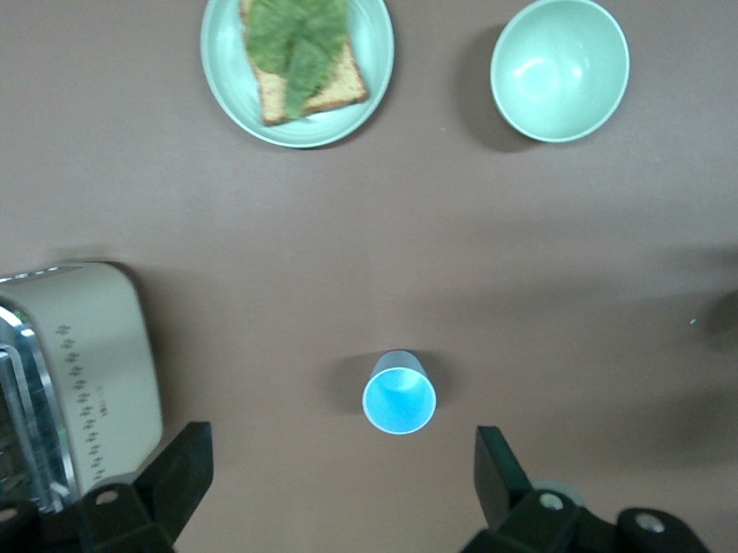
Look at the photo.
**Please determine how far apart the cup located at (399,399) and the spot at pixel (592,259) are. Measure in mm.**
283 millimeters

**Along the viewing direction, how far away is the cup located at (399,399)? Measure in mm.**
541 millimeters

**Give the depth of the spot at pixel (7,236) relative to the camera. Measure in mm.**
529 millimeters

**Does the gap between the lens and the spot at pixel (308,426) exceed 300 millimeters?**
yes

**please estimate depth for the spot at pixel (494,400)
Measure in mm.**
563 millimeters

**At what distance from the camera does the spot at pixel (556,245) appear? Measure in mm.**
525 millimeters

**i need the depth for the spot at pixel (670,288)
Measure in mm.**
533 millimeters

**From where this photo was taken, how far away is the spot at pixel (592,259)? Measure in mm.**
527 millimeters

